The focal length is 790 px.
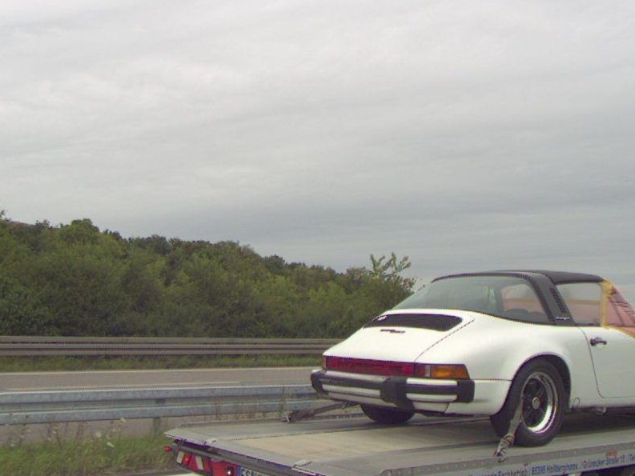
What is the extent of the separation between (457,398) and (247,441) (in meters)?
1.44

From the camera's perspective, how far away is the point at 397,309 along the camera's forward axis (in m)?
5.25

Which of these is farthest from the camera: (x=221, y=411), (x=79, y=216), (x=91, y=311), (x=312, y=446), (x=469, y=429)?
(x=79, y=216)

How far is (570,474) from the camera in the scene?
5.56m

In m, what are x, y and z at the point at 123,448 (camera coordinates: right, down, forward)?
(-1.19, 1.25, 4.68)

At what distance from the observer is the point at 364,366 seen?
484 cm

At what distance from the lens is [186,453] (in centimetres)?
448

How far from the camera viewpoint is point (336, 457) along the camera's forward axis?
4.70 meters

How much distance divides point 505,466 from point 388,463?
3.35ft

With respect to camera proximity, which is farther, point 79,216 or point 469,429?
point 79,216

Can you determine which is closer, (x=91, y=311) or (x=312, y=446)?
(x=312, y=446)

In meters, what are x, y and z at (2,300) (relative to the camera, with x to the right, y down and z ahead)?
(-9.75, 1.80, 23.31)

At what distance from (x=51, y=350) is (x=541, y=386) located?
774 inches

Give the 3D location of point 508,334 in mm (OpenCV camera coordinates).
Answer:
(1295, 648, 5667)

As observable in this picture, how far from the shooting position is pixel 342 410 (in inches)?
182

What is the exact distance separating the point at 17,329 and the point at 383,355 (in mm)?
21193

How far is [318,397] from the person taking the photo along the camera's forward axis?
461 cm

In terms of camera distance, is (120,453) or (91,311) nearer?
(120,453)

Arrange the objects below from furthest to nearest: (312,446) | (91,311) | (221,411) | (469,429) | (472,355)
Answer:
(91,311) > (469,429) > (472,355) > (312,446) > (221,411)

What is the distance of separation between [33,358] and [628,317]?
16430 millimetres

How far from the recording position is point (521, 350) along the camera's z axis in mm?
5759

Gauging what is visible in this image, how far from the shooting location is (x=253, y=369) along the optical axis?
4.31 meters

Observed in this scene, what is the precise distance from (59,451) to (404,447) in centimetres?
221
